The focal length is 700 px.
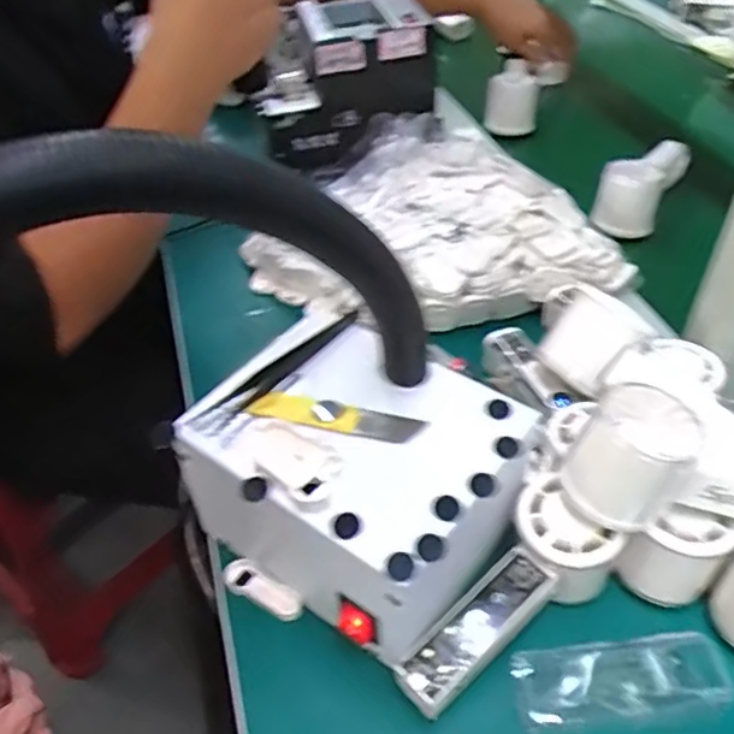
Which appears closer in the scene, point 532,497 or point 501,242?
point 532,497

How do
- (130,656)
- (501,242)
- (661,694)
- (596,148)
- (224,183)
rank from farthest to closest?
(130,656), (596,148), (501,242), (661,694), (224,183)

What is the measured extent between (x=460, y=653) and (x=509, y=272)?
0.30 m

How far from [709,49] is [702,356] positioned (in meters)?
0.85

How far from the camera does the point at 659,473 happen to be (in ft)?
1.14

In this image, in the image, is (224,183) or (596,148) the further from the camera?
(596,148)

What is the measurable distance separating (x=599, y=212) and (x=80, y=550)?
4.157 feet

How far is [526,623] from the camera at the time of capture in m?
0.38

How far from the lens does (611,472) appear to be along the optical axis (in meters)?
0.36

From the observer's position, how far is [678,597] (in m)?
0.40

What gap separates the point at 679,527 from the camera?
0.37 m

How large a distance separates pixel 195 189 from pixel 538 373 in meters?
0.28

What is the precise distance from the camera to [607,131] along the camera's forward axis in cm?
103.8

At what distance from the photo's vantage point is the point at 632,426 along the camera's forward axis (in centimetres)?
35.2

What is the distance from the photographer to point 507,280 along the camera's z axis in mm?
558

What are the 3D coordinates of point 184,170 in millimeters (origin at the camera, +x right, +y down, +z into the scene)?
(-70, -75, 266)

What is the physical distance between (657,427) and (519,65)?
0.73m

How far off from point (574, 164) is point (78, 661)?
1.13 meters

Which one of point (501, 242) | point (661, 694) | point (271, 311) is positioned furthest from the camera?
point (271, 311)

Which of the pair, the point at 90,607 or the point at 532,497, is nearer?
the point at 532,497

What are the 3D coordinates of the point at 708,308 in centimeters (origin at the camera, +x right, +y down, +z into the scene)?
(22.9, -3.9, 46.7)

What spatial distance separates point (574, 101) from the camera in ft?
3.31

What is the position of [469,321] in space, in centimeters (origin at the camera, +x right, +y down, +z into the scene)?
(8.5, -3.7, 57.5)
